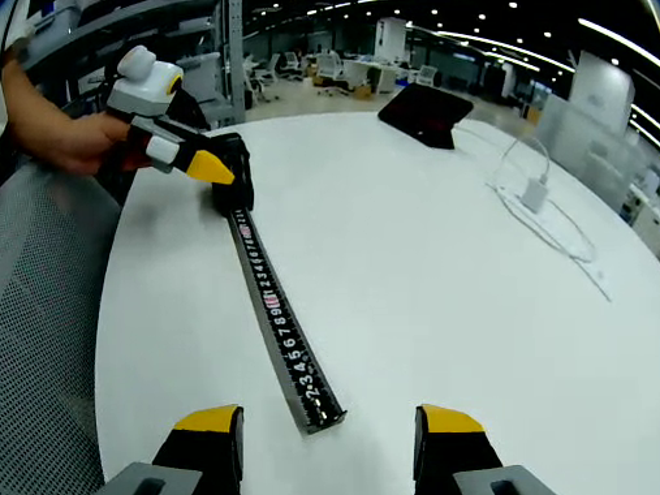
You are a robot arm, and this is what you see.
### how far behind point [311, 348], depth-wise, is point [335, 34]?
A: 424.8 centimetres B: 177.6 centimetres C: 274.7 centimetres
A

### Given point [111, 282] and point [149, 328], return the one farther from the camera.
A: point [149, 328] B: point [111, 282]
B

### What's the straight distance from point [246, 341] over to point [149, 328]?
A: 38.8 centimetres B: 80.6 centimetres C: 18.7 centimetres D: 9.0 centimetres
D

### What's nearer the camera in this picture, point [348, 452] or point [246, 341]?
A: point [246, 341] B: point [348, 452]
B

